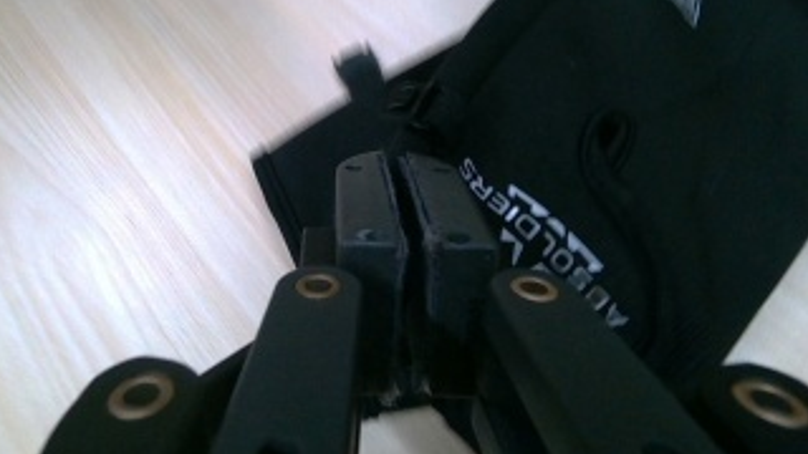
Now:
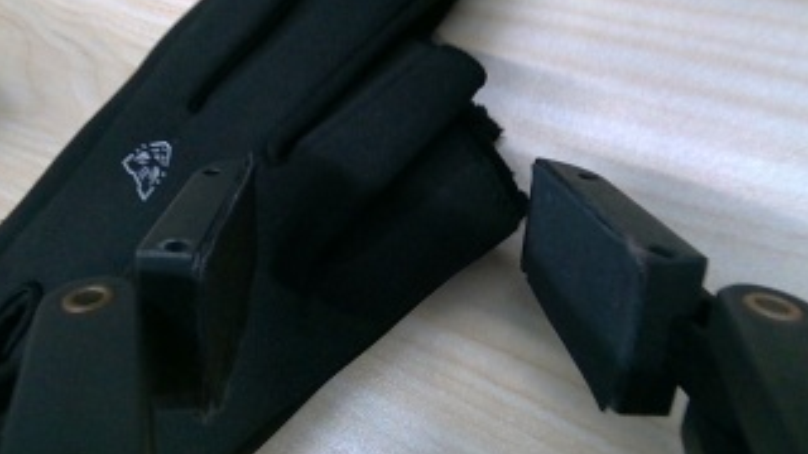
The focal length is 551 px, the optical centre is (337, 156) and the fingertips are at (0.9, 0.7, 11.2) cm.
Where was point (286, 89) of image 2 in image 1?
[773, 45]
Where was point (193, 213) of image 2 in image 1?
out of view
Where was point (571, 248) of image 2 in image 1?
out of view
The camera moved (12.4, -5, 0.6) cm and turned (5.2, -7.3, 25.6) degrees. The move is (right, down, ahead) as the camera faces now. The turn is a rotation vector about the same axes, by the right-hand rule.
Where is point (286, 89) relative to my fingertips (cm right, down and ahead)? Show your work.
Match in image 1: (773, 45)
Lens distortion: small
Without the rotation = (773, 45) rotated by (-5.2, 7.3, -25.6) degrees = (790, -120)
Parallax in x = 790 - 286 = 504 px
Pixels from centre = 790 - 337 = 453 px
Depth = (focal length × move right - pixels from centre × move ahead) / parallax = (551 × 12.4 - 453 × 0.6) / 504 = (6832.4 - 271.8) / 504 = 6560.6 / 504 = 13.0 cm
Right of the camera = (x - centre x) × depth / focal length = (286 - 337) × 13.0 / 551 = -1.2 cm
Down from the camera = (y - centre y) × depth / focal length = (89 - 156) × 13.0 / 551 = -1.6 cm
Offset = (right, down, depth) - fingertips = (-1.2, -1.6, 13.0) - (0.9, 0.7, 11.2) = (-2.1, -2.3, 1.8) cm
Would closing now pinch that exact spot? no
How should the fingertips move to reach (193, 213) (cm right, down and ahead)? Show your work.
Match in image 1: out of view, so can't triangulate
Estimated depth ≈ 7.9 cm
Right of the camera = (x - centre x) × depth / focal length = (193 - 337) × 7.9 / 551 = -2.1 cm
Down from the camera = (y - centre y) × depth / focal length = (213 - 156) × 7.9 / 551 = 0.8 cm
Offset = (right, down, depth) - fingertips = (-2.1, 0.8, 7.9) - (0.9, 0.7, 11.2) = (-3.0, 0.1, -3.3) cm
Would closing now pinch that exact spot? maybe
